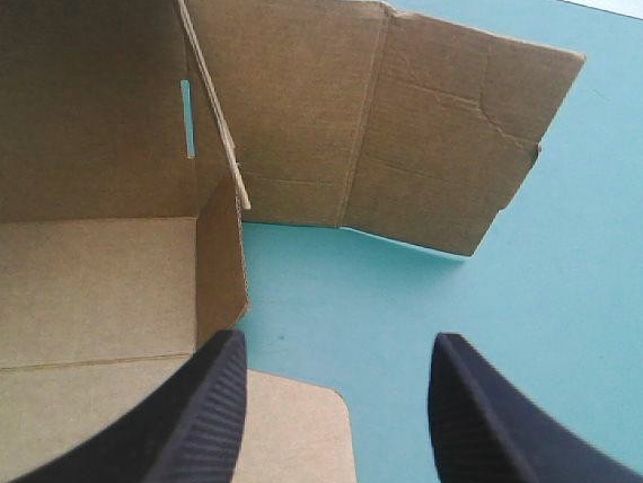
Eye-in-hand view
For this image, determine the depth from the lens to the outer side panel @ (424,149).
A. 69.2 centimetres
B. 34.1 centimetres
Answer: B
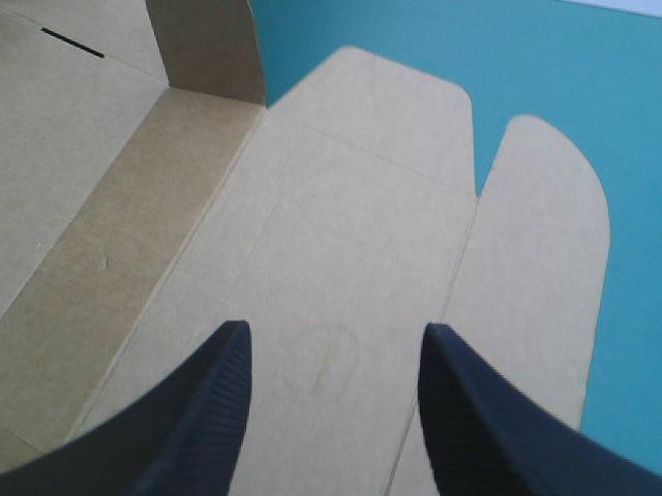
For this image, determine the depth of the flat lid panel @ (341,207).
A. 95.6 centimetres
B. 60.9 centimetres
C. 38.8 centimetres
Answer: C
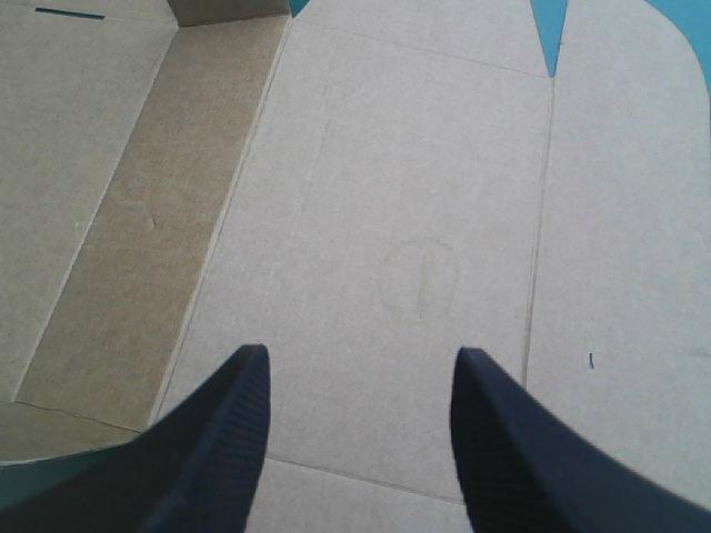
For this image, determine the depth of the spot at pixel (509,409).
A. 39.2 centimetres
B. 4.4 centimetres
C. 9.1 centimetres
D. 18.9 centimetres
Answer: C
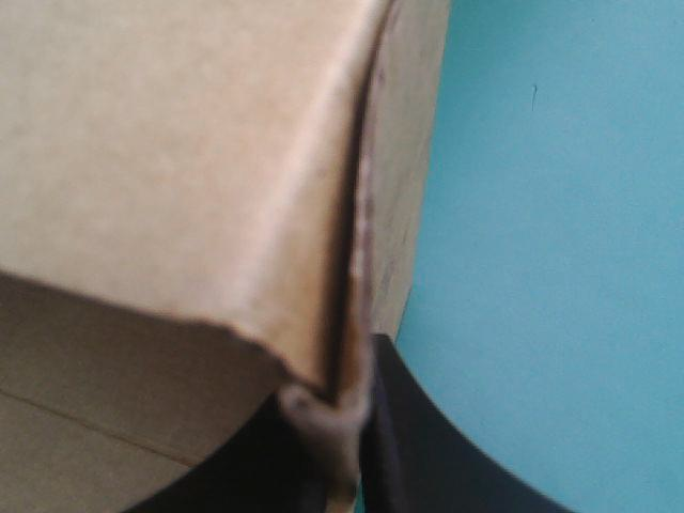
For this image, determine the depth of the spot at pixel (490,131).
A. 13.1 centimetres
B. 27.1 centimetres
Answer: B
